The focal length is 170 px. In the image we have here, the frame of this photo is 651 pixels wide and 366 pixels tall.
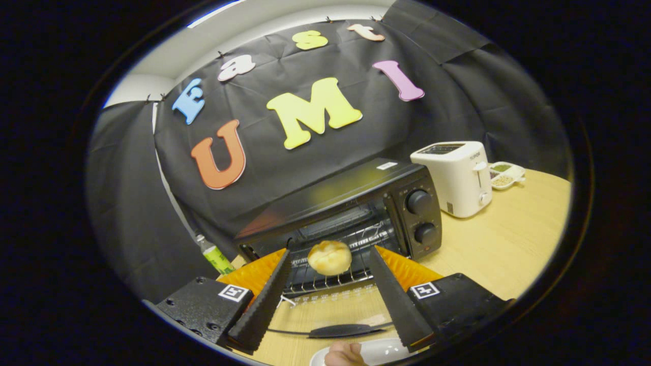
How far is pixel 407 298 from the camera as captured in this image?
61 millimetres

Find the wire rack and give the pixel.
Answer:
[325,279]

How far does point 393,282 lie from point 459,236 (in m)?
0.28

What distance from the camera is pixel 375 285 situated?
245 mm

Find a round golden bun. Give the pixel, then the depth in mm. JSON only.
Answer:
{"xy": [329, 258], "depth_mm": 222}

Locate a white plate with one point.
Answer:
[381, 351]

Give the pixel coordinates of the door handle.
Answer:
(346, 330)

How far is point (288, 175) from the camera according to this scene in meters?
0.62

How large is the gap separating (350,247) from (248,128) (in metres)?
0.66

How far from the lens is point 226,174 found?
0.63 m

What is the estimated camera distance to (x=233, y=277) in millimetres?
83

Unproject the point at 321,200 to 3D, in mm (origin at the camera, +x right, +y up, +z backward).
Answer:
(-12, -18, -246)

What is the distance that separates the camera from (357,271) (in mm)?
244

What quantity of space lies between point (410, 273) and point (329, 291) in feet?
0.83

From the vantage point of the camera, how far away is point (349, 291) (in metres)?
0.26

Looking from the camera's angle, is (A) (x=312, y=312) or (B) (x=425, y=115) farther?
(B) (x=425, y=115)

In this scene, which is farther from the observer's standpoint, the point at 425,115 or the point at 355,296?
the point at 425,115

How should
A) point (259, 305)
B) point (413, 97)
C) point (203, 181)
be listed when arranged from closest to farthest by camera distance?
point (259, 305) < point (413, 97) < point (203, 181)

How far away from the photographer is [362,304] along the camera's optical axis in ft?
0.69

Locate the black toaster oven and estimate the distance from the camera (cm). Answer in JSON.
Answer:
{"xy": [356, 203], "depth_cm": 20.3}

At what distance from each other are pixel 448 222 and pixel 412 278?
1.036 feet

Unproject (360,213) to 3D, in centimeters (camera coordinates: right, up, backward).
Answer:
(8.2, -7.0, -42.6)

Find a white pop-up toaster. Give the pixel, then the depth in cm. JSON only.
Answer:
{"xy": [458, 175], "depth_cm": 24.2}
